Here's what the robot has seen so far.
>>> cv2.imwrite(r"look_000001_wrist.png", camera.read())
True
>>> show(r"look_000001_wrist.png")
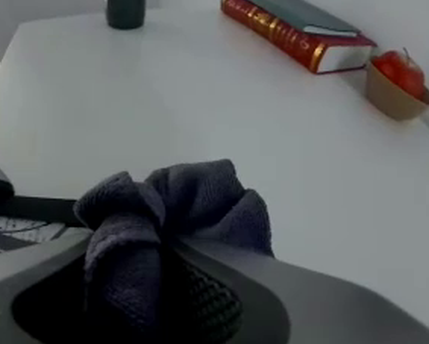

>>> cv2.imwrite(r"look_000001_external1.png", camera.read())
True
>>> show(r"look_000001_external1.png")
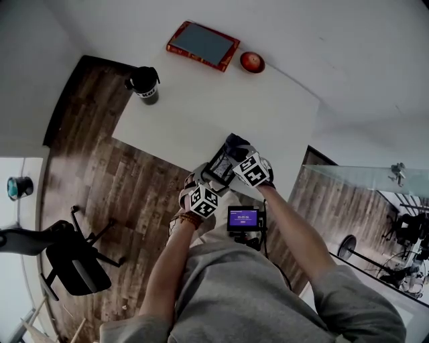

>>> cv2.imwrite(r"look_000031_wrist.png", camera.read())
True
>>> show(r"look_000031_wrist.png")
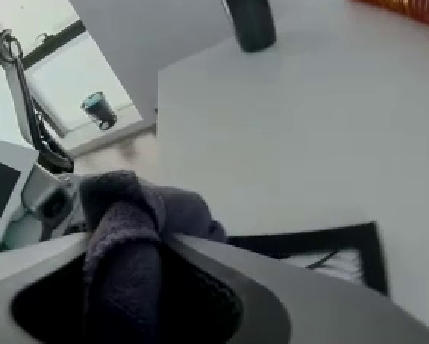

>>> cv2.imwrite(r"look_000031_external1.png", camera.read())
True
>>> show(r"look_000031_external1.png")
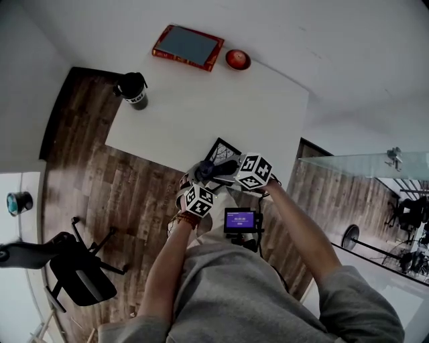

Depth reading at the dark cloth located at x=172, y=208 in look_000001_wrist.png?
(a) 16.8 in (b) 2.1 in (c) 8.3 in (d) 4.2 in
d
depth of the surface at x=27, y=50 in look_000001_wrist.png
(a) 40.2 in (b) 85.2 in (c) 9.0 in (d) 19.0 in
c
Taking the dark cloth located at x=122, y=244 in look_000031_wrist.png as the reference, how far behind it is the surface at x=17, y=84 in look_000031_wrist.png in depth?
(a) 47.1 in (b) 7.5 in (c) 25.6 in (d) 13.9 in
c
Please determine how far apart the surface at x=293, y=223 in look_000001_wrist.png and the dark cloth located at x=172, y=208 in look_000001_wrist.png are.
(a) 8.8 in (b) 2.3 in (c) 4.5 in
c
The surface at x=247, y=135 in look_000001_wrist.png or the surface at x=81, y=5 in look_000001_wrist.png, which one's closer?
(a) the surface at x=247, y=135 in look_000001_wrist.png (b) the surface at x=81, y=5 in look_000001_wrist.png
a
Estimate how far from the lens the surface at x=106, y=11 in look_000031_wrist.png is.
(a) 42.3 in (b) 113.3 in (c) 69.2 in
a
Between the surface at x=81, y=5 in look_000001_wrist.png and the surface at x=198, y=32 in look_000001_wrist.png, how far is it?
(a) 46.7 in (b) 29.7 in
a
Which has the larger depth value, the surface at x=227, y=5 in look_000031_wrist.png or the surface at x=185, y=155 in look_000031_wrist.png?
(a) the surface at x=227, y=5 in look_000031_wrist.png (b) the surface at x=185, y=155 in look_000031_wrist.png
a
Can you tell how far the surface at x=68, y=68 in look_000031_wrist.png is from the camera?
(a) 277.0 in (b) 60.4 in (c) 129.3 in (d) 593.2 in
b
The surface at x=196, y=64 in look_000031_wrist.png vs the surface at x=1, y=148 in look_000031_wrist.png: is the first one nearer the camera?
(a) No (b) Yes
a
